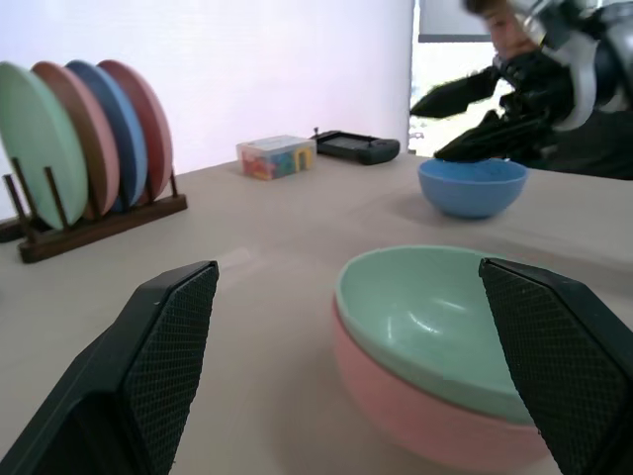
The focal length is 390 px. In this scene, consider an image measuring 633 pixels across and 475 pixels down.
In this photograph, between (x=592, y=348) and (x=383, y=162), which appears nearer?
(x=592, y=348)

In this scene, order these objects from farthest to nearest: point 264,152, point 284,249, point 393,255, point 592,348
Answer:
point 264,152, point 284,249, point 393,255, point 592,348

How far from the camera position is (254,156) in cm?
73.1

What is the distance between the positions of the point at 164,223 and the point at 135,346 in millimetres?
512

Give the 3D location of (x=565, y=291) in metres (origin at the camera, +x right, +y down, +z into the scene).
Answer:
(0.047, 0.010, 0.072)

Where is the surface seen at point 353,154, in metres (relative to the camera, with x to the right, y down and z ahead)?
(0.077, -0.168, 0.781)

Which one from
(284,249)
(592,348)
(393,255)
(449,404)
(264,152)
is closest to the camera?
(592,348)

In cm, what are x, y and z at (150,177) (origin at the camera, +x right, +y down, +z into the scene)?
(-21.8, -8.1, 51.5)

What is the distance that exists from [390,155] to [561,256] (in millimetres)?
458

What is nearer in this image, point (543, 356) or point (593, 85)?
point (543, 356)

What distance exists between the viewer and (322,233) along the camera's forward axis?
475 millimetres

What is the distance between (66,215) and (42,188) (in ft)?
0.132

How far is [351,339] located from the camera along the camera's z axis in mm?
190

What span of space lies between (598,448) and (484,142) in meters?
0.295

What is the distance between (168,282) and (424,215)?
464 mm

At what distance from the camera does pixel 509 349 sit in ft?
0.291

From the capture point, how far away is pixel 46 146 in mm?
422

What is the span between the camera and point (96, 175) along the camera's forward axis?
0.442 m

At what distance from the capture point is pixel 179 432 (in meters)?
0.074

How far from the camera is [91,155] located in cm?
43.6

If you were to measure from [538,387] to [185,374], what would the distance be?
7.0 cm

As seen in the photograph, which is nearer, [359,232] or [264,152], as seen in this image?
[359,232]

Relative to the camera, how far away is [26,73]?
41.2 cm
